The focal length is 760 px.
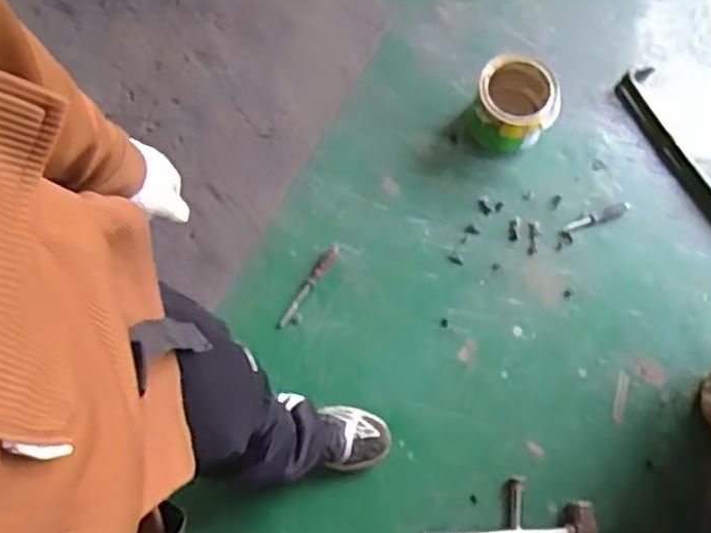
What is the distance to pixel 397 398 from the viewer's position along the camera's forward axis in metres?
1.465

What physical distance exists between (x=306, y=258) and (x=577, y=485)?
663 millimetres

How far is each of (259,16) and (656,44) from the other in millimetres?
914

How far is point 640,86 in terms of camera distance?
1636mm

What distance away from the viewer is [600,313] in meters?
1.498

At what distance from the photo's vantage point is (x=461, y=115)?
5.316ft

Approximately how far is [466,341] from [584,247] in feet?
1.023

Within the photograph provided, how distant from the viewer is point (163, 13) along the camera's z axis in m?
1.668

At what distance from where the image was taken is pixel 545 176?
5.211ft

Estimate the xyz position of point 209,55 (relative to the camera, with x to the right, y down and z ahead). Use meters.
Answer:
(-0.322, -0.466, 1.639)

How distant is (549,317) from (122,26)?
1.108 m

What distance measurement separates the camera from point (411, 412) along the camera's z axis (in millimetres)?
1457

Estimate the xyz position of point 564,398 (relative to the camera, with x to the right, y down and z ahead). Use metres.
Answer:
(0.399, 0.250, 1.461)

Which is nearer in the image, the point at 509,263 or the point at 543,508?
the point at 543,508

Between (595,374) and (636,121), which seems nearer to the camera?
(595,374)

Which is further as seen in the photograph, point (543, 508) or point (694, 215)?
point (694, 215)

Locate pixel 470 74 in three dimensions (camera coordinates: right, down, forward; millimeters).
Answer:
(254, -422, 1627)

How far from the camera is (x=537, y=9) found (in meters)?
1.699

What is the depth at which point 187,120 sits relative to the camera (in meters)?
1.582

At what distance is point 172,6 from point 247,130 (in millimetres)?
363

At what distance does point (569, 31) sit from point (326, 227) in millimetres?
736
